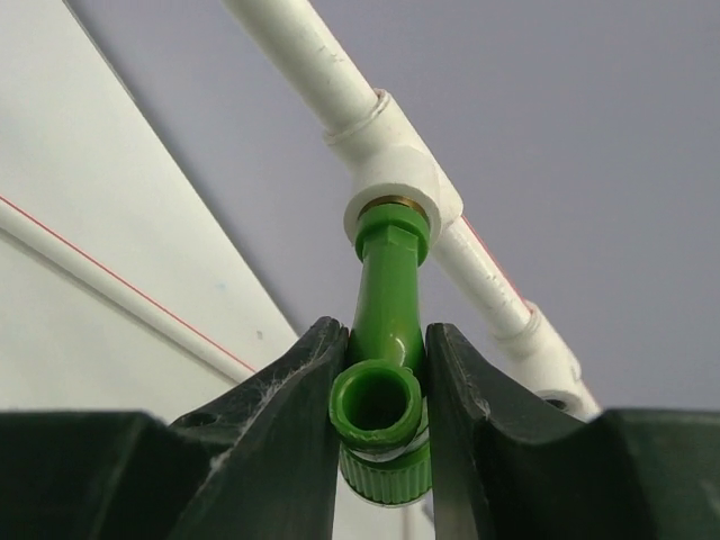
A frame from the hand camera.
From the camera's point of view, is the spot at (x=542, y=357) or the spot at (x=453, y=65) farther away?
spot at (x=453, y=65)
Would you say the white tee fitting located at (x=399, y=191) is behind the green faucet located at (x=385, y=371), depth-wise, from the camera's view? (Y/N)
Y
The spot at (x=435, y=413) and the spot at (x=422, y=512): distance in centimeters? Round it.
81
Which sits closer to the camera, the spot at (x=231, y=35) or the spot at (x=435, y=413), in this frame?
spot at (x=435, y=413)
The spot at (x=218, y=150) and the spot at (x=668, y=51): which of them is farther from the lens?
spot at (x=218, y=150)
Tell me the distance from the camera to the spot at (x=422, y=512). Use centimeters. Round it.
82
